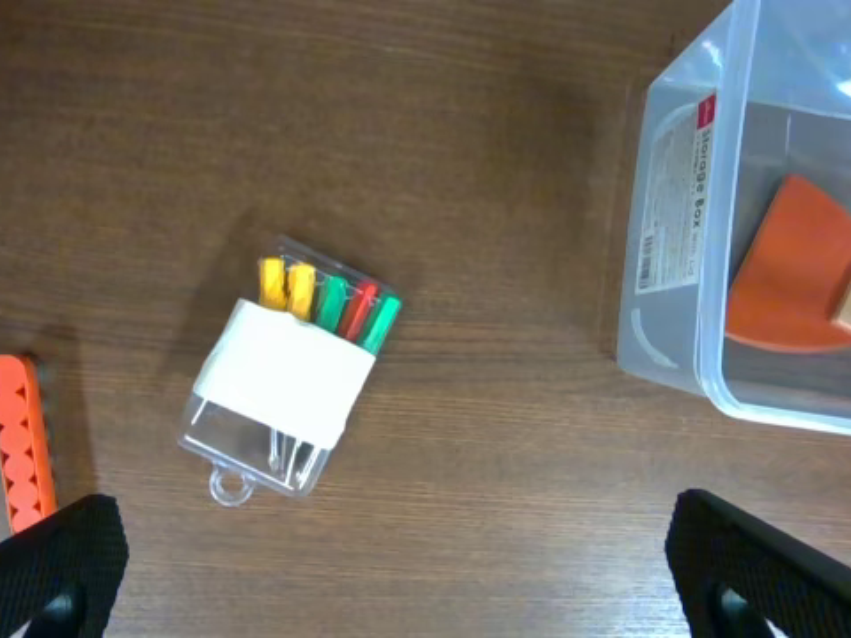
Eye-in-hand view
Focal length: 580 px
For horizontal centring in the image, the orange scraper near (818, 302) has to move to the left.
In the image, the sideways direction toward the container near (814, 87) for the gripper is right.
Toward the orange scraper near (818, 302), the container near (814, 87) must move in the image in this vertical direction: down.
